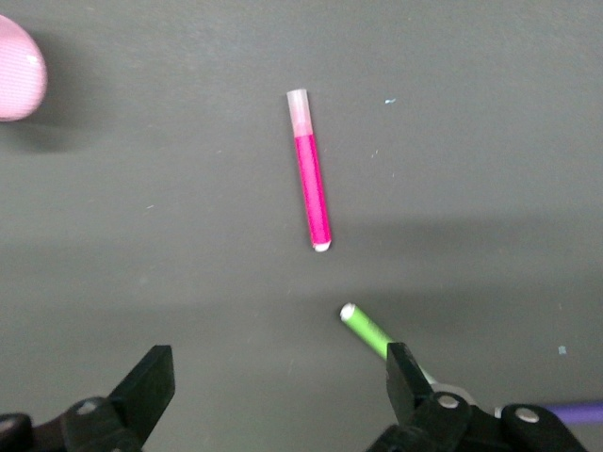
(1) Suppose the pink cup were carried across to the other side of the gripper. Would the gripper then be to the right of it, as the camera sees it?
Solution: no
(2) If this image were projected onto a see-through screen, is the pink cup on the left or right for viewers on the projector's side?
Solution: left
